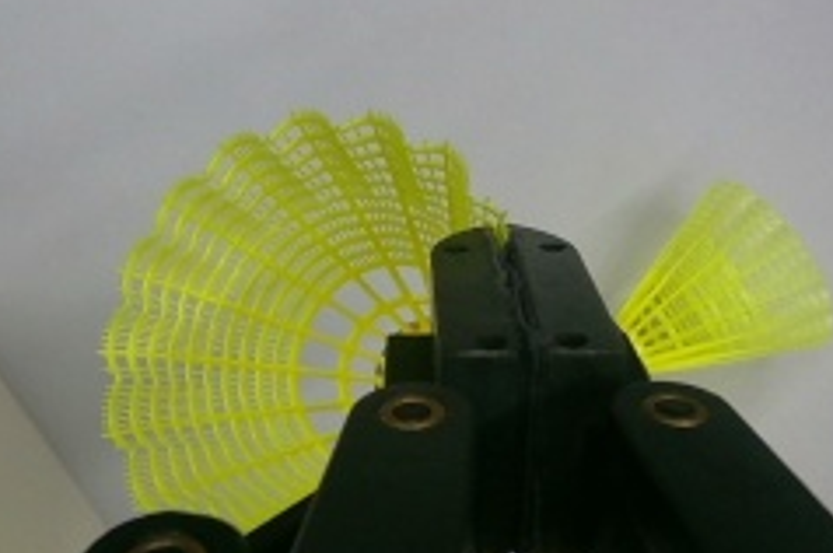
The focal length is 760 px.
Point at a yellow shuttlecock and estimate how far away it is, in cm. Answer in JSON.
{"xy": [729, 299], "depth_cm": 23.8}
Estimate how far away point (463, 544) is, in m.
0.063
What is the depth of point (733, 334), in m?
0.241
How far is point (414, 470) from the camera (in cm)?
7.1
